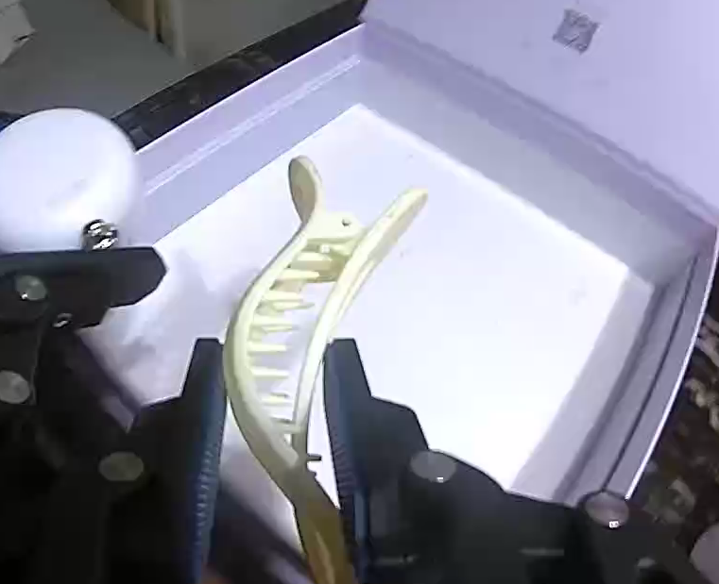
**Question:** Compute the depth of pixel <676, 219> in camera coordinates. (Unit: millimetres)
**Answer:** About 251 millimetres.

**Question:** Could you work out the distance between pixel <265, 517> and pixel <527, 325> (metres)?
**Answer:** About 0.142 metres.

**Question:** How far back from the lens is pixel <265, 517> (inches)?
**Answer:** About 7.8 inches.

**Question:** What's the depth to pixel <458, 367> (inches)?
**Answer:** About 9.7 inches.

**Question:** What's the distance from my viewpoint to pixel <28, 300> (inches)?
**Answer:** About 4.1 inches.

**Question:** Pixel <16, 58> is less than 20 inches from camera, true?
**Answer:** No.

